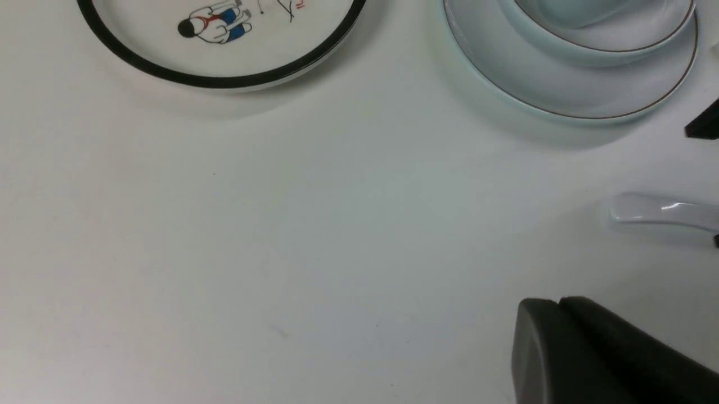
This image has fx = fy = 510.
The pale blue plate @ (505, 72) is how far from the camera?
33.2 centimetres

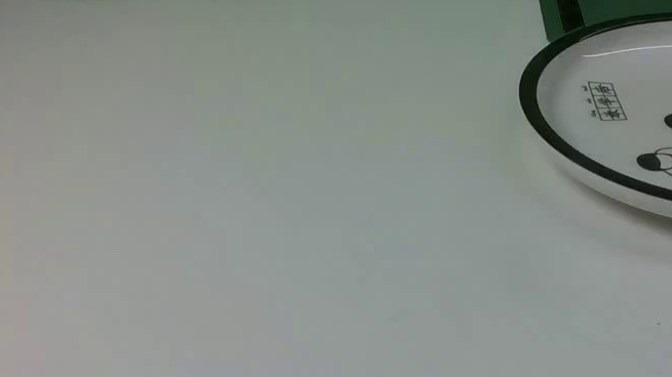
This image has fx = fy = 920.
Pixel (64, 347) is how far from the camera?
33.4 centimetres

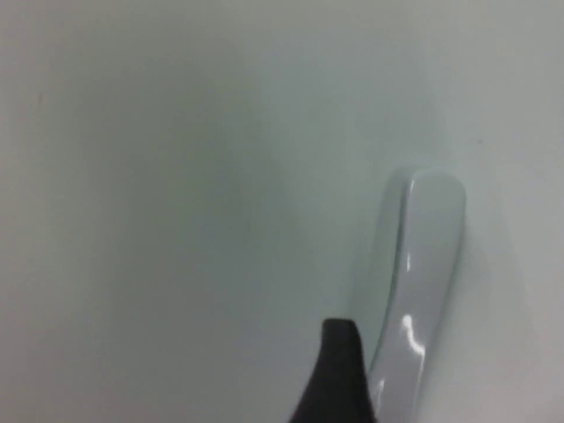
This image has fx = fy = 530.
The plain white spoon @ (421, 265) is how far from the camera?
16.3 centimetres

